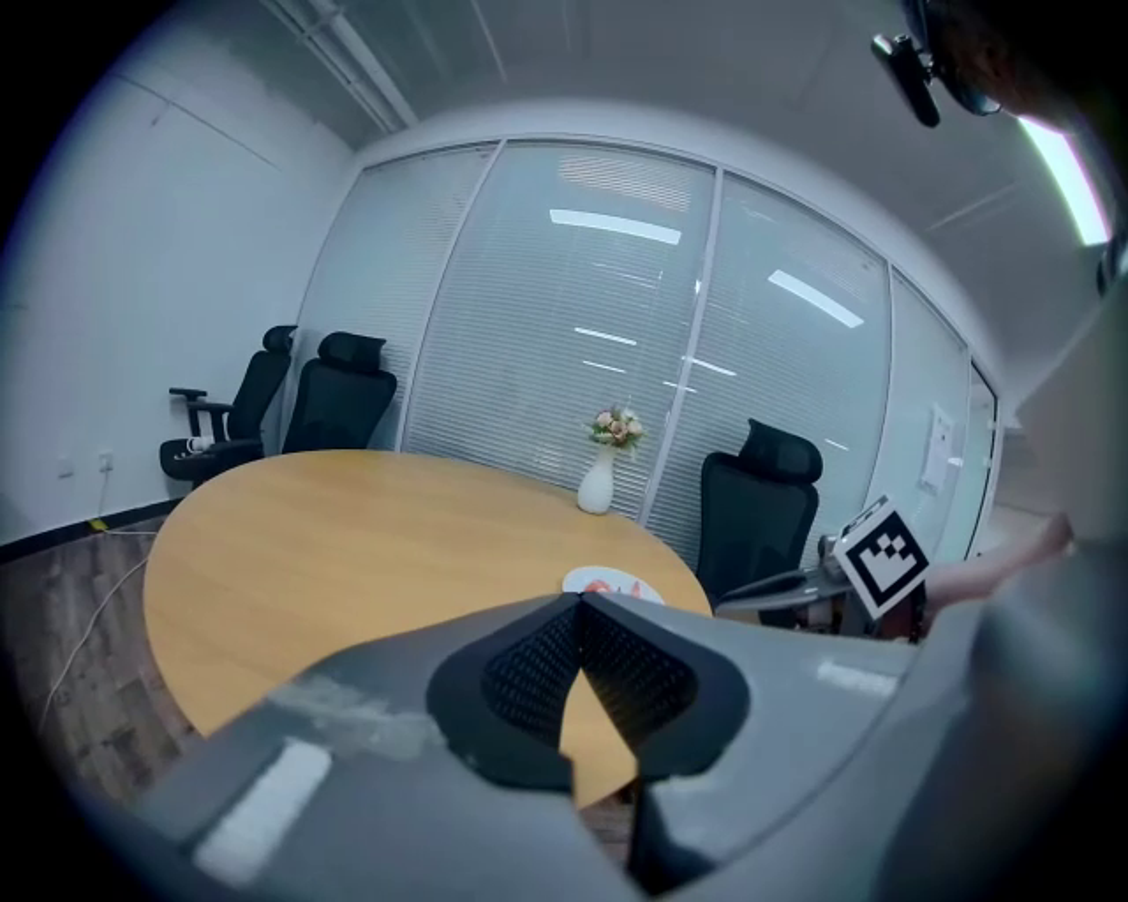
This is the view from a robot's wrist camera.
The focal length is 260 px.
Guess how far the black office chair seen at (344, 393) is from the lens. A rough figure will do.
In this image, the depth of the black office chair seen at (344, 393) is roughly 37 inches.
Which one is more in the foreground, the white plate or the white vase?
In this photo, of the white plate and the white vase, the one closer to the camera is the white plate.
